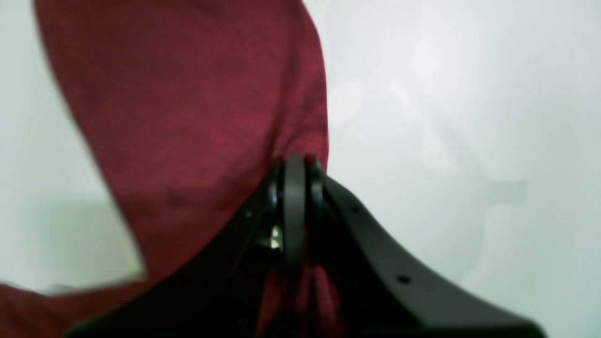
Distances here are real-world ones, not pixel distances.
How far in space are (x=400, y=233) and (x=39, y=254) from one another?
7.85 inches

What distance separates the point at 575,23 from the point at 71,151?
10.28 inches

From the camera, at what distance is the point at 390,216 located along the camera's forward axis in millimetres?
142

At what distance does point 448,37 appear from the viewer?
0.12 m

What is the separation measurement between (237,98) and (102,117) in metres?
0.06

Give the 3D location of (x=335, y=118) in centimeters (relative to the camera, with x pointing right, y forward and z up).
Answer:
(1.7, 13.0, 2.6)

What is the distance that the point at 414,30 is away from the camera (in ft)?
0.41

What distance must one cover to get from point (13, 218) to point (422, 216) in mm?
220

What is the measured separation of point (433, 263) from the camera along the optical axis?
14.8 cm

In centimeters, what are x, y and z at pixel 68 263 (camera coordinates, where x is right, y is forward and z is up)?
(-12.8, 13.9, -5.2)

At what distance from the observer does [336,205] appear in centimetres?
8.3

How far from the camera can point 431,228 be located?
0.473ft

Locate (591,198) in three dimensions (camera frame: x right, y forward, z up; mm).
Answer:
(167, 144, -17)

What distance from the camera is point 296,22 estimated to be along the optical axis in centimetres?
12.0

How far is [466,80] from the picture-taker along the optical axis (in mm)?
129

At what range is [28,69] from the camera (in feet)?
0.39

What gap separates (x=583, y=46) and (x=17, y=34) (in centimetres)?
27.7

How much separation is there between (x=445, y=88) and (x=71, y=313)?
8.95 inches
